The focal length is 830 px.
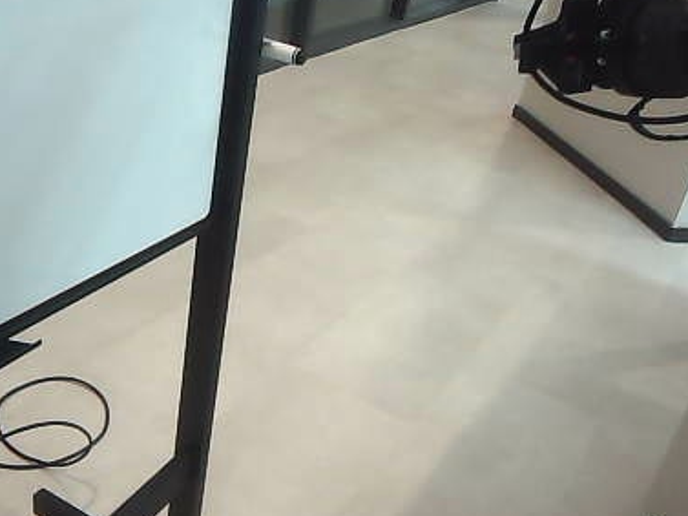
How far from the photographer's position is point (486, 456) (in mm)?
1624

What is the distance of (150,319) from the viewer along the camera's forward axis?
6.046ft

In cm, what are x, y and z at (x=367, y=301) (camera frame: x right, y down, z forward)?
(5.9, 11.0, 207.9)

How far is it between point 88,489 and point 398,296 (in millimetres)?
992

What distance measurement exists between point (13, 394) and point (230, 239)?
88.1 centimetres

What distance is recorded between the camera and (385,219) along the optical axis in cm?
252.2

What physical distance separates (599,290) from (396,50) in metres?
2.43

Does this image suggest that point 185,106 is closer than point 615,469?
Yes

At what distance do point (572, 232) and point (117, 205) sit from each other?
214.5 centimetres

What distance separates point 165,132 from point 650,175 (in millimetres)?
2363

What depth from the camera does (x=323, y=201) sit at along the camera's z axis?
2.58 m

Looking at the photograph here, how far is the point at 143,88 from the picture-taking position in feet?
2.21

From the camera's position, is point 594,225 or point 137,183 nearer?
point 137,183

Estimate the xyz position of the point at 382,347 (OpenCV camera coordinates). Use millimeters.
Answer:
(87, 205, 1903)

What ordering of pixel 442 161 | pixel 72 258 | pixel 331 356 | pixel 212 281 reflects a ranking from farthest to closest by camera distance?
pixel 442 161 > pixel 331 356 > pixel 212 281 > pixel 72 258

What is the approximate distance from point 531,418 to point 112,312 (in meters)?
0.94

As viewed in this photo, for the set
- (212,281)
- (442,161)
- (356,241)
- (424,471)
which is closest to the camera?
(212,281)

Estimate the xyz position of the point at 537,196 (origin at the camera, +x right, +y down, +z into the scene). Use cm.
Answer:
(64.9, -20.8, 287.3)

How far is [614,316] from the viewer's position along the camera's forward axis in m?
2.21

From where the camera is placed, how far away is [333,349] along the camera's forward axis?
1.86 metres

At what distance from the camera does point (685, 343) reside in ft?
7.01

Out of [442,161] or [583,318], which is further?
[442,161]

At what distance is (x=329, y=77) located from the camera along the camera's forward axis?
3.78 metres
